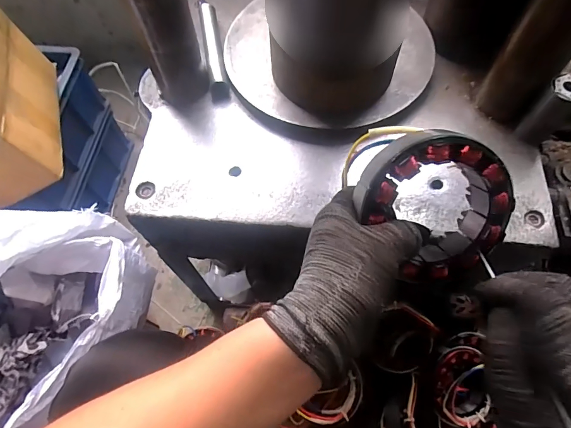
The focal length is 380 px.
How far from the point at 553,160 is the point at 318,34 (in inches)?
15.58

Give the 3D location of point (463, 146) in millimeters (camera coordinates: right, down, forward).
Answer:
(126, -48, 267)

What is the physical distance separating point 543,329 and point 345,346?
0.366ft

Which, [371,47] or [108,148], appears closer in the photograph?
[371,47]

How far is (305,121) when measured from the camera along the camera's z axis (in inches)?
17.07

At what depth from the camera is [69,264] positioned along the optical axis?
21.14 inches

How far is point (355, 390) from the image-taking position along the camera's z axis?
565 mm

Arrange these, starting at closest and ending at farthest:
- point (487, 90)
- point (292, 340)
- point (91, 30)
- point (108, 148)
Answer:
point (292, 340) < point (487, 90) < point (108, 148) < point (91, 30)

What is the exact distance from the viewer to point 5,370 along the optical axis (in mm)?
482

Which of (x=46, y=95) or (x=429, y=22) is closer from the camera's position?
(x=429, y=22)

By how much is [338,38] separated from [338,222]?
0.654 ft

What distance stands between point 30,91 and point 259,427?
24.25 inches

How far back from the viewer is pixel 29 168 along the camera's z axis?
55.0 centimetres

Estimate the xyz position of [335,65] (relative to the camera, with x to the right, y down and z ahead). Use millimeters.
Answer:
(51, -152, 384)

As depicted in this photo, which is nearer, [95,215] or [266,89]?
[266,89]

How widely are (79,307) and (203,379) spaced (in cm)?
43.1

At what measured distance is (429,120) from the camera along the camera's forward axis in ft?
1.480

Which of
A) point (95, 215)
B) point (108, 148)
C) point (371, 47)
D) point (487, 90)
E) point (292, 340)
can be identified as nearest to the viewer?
point (292, 340)

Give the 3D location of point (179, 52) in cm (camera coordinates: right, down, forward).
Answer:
(-12.0, -18.5, 42.8)

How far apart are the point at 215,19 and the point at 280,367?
0.475 metres

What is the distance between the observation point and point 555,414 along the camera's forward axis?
201 mm

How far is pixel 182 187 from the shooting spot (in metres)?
0.423

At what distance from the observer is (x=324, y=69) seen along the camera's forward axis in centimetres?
38.5
